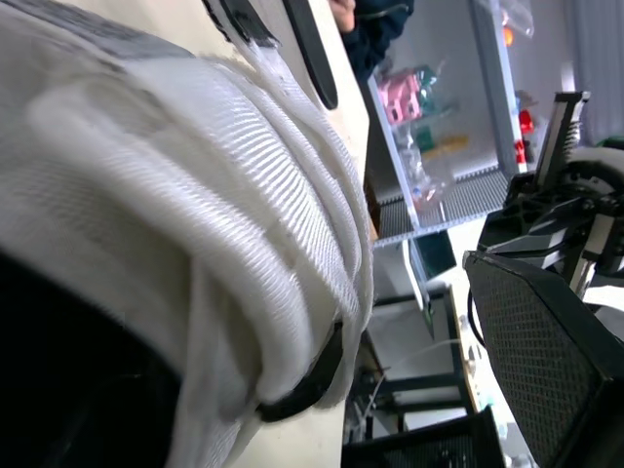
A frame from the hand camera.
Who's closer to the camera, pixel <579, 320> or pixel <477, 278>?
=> pixel <579, 320>
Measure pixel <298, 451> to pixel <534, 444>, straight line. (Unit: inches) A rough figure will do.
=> about 6 inches
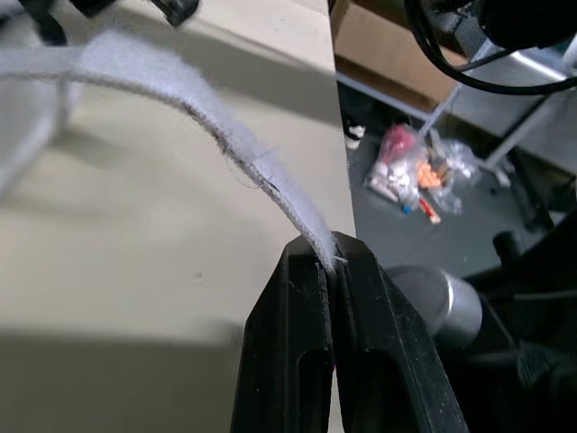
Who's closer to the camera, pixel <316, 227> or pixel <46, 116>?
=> pixel <316, 227>
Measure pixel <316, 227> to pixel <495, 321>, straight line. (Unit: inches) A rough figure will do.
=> about 12 inches
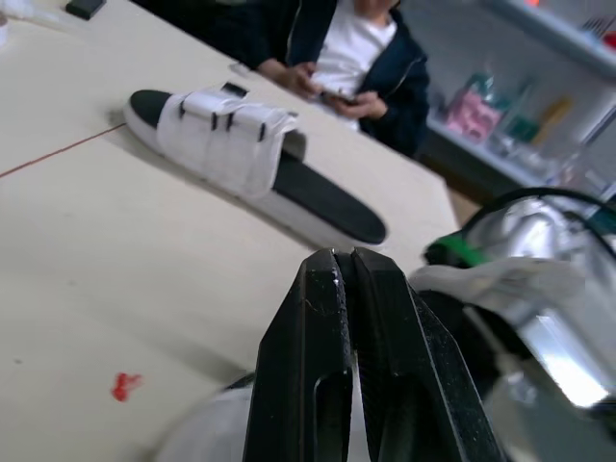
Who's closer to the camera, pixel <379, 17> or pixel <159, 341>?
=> pixel <159, 341>
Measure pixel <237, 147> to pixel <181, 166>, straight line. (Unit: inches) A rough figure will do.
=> about 2 inches
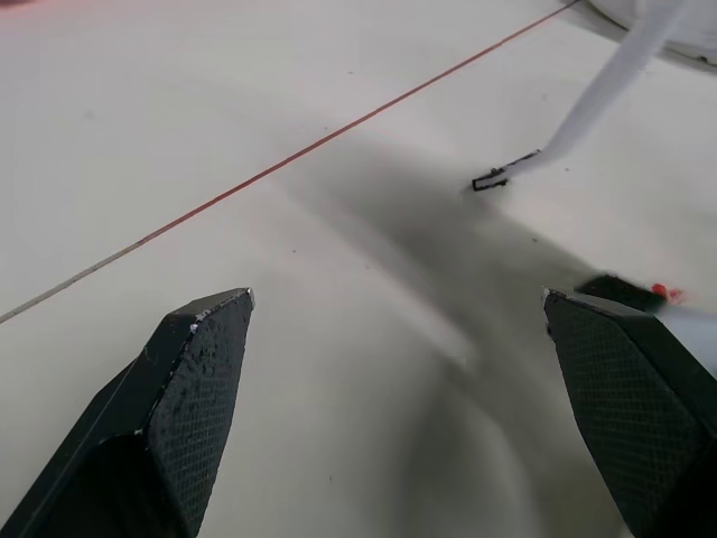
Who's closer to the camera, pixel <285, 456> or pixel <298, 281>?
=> pixel <285, 456>
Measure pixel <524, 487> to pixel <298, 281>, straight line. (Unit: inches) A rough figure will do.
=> about 3 inches
